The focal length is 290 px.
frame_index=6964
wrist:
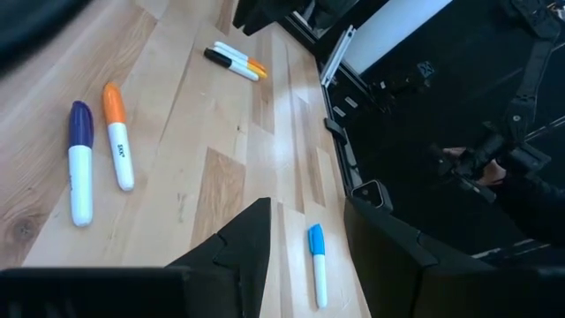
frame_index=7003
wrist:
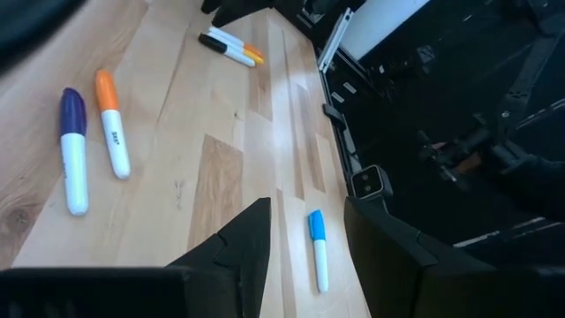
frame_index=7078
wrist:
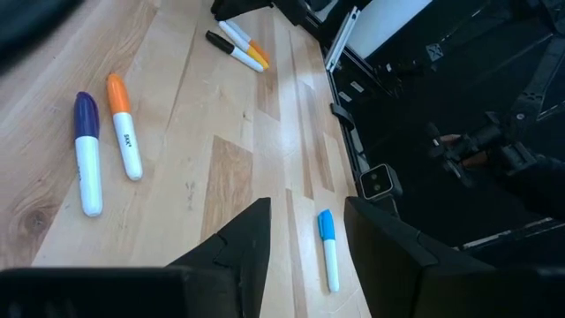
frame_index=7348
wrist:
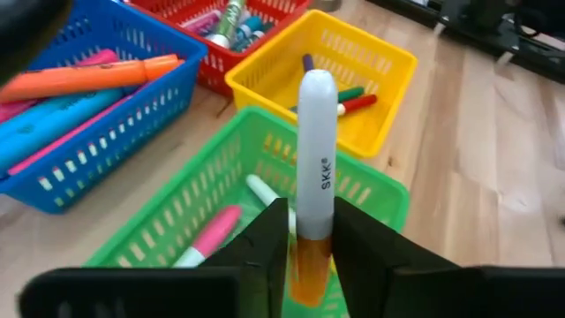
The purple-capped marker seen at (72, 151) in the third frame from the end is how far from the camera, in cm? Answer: About 17.3 cm.
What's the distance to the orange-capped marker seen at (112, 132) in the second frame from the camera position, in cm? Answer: About 19.7 cm.
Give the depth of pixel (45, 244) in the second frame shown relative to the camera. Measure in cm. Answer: About 15.0 cm.
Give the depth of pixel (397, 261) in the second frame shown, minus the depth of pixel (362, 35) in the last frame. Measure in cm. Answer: -20.3 cm.
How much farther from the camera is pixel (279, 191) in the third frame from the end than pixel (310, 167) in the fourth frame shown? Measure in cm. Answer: 22.7 cm.
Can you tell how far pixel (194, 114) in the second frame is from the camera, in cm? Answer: About 27.9 cm.
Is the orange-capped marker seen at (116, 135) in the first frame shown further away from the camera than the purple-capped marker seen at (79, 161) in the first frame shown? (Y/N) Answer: Y.
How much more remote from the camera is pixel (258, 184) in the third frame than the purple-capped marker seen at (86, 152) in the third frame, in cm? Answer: About 10.7 cm.
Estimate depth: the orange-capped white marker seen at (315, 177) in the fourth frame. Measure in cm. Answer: About 8.5 cm.
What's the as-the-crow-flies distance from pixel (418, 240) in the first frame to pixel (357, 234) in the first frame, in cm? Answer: About 2.5 cm.
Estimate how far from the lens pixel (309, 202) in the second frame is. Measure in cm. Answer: About 33.9 cm.
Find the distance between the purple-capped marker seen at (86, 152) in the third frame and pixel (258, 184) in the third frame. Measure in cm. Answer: About 14.8 cm.
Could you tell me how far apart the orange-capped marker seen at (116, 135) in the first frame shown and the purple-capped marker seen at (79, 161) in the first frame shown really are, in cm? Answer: About 3.4 cm.
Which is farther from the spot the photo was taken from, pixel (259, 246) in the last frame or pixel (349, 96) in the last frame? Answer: Pixel (349, 96) in the last frame.
